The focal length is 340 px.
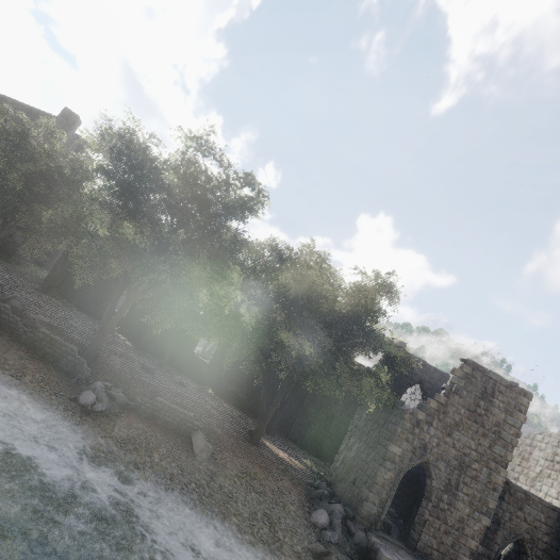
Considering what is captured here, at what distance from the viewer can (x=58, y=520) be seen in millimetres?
8251

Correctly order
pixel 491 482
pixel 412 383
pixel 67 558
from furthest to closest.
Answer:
pixel 412 383, pixel 491 482, pixel 67 558

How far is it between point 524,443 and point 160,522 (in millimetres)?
24550

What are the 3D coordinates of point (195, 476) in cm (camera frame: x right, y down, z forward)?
(-324, 756, 1288)

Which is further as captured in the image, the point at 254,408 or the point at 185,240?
the point at 254,408

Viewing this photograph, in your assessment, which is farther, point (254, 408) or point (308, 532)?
point (254, 408)

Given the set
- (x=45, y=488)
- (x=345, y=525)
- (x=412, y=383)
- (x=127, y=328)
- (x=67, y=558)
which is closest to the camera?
(x=67, y=558)

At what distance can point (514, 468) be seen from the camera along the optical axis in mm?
22762

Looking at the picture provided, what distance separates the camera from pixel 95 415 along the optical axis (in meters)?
12.8

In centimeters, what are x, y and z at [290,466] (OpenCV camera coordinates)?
(57, 1045, 1874)

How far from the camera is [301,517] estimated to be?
48.0 feet

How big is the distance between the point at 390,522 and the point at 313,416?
43.2 feet

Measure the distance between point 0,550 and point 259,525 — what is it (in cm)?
827

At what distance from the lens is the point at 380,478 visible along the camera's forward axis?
16.3m

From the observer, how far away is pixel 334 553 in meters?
13.8

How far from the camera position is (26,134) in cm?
1714

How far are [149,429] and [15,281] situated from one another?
15999 millimetres

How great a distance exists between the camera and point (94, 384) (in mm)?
13972

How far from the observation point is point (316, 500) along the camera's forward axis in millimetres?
16577

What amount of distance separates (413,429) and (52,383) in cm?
1638

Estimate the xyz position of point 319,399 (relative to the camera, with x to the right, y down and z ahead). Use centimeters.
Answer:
(357, 1074, 3015)

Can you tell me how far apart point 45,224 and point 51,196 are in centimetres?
168

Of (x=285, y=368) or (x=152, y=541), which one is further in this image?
(x=285, y=368)
